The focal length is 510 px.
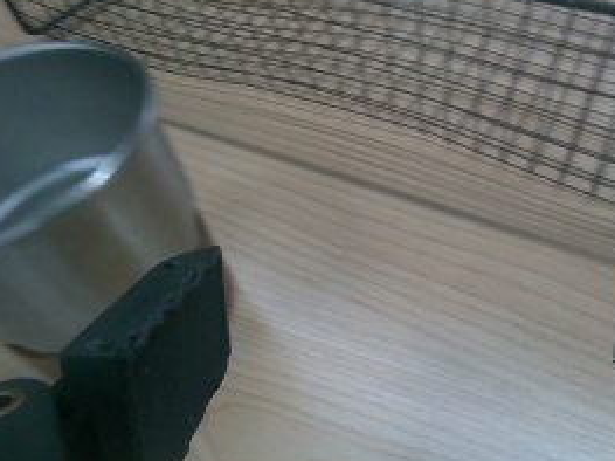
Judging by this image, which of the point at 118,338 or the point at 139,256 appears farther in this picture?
the point at 139,256

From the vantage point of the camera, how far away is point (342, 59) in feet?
0.908

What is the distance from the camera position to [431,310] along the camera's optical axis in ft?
0.564

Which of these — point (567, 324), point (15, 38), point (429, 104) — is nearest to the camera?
point (567, 324)

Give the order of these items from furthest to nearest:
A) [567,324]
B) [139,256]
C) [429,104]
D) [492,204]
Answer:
[429,104]
[492,204]
[567,324]
[139,256]

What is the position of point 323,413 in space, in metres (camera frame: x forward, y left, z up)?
(0.156, -0.005, -0.057)

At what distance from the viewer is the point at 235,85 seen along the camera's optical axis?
278mm

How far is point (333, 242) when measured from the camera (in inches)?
7.83

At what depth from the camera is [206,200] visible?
22.6 cm

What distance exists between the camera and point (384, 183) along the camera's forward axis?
0.214m

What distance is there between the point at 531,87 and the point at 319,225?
128 mm

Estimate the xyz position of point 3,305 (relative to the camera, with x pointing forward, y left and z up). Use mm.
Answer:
(123, 67, -17)

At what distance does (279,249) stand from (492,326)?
8.5 cm

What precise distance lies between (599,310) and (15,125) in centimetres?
19.7

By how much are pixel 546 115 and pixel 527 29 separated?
0.076 meters

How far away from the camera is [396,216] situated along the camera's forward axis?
0.660ft

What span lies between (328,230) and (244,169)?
0.055m

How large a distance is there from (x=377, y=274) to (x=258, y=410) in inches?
2.45

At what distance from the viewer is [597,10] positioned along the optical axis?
137mm

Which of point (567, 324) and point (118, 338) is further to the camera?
point (567, 324)

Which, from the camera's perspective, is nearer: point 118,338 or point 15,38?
point 118,338

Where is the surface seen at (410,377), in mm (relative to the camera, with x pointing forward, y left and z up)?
(158, -33, -47)

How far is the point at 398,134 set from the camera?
23.2 centimetres
